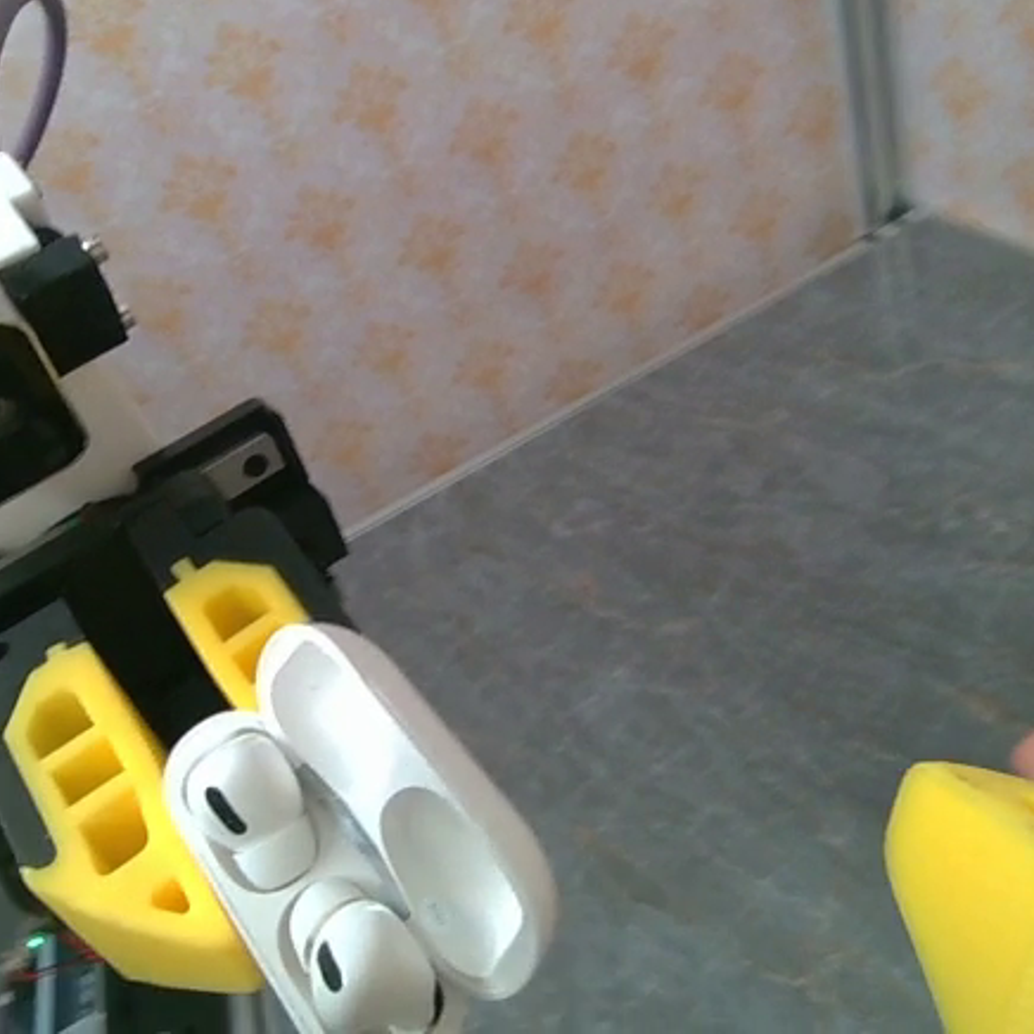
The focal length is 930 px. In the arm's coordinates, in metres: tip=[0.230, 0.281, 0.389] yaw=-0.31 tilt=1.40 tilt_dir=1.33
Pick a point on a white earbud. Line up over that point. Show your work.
White earbud: pixel (245, 802)
Spot straight below the gripper: (548, 977)
Error right in the image ~ -0.038 m
Error up in the image ~ 0.023 m
Image right, in the arm's axes = (cos(yaw), sin(yaw)) = (cos(-0.31), sin(-0.31)) = (0.952, -0.305)
Image up, in the arm's axes = (-sin(yaw), cos(yaw)) = (0.305, 0.952)
Move = error right * image right + error up * image up = -0.038 * (0.952, -0.305) + 0.023 * (0.305, 0.952) = (-0.029, 0.033) m
Target = tip + move = (0.230, 0.281) + (-0.029, 0.033) = (0.201, 0.314) m
Length of the move = sqrt((-0.029)**2 + 0.033**2) = 0.044 m
Already lined up (within 0.02 m)? 0.044 >= 0.02, so no
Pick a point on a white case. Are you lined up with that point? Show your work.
White case: pixel (468, 878)
Spot straight below the gripper: (548, 977)
Error right in the image ~ -0.008 m
Error up in the image ~ 0.013 m
Image right, in the arm's axes = (cos(yaw), sin(yaw)) = (cos(-0.31), sin(-0.31)) = (0.952, -0.305)
Image up, in the arm's axes = (-sin(yaw), cos(yaw)) = (0.305, 0.952)
Move = error right * image right + error up * image up = -0.008 * (0.952, -0.305) + 0.013 * (0.305, 0.952) = (-0.004, 0.015) m
Target = tip + move = (0.230, 0.281) + (-0.004, 0.015) = (0.226, 0.296) m
Length of the move = sqrt((-0.004)**2 + 0.015**2) = 0.016 m
Lined up (within 0.02 m)? 0.016 < 0.02, so yes
